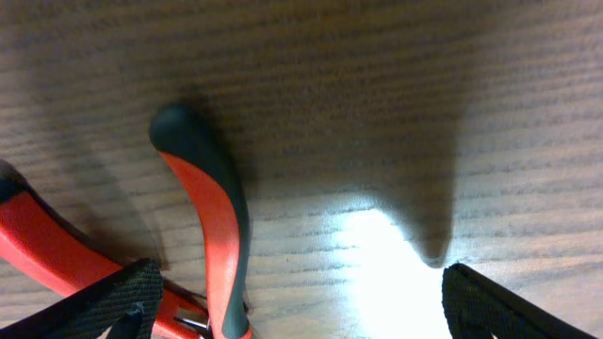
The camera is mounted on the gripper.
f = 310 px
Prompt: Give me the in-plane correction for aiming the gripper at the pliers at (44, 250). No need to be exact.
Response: left by 7 cm, up by 1 cm

